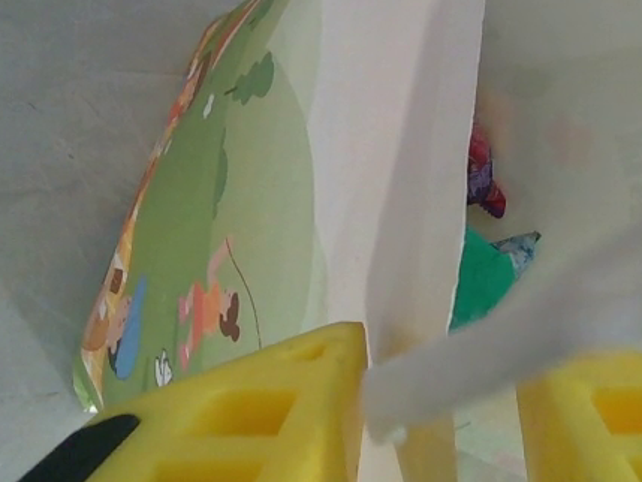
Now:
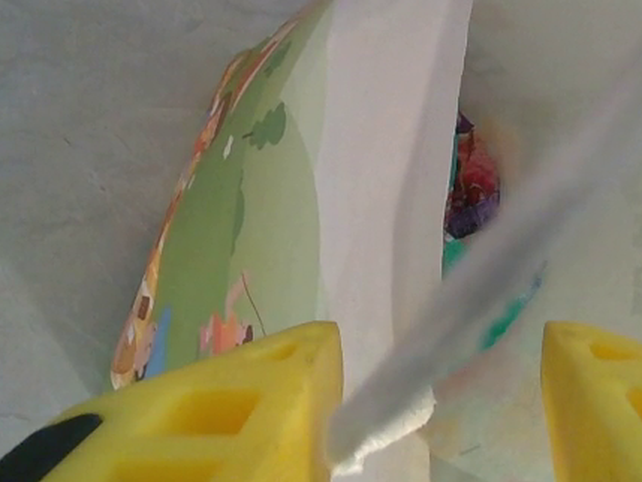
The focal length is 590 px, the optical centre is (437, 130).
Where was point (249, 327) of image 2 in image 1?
[234, 294]
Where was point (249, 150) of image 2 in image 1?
[232, 106]
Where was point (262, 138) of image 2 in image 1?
[247, 92]
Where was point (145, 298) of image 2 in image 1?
[118, 271]
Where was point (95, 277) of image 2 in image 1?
[63, 250]
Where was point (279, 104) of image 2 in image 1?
[265, 54]
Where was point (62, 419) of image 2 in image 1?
on the gripper
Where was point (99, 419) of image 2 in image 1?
on the gripper
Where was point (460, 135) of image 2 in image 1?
hidden
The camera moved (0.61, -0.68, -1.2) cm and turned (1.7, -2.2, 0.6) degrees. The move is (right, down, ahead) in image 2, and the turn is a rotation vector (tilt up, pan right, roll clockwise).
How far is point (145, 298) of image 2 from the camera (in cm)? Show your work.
Match in image 1: (118, 271)
Lens distortion: small
With the camera's turn undone = (118, 271) rotated by (-1.7, 2.2, -0.6) degrees = (146, 290)
Parallax in y = 290 - 298 = -8 px, too small to triangulate
Estimated depth ~ 25.1 cm
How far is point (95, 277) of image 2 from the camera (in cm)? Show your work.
Match in image 1: (63, 250)
Lens distortion: small
With the camera's turn undone = (63, 250) rotated by (-1.7, 2.2, -0.6) degrees = (93, 269)
Parallax in y = 269 - 277 = -8 px, too small to triangulate
Estimated depth ~ 28.4 cm
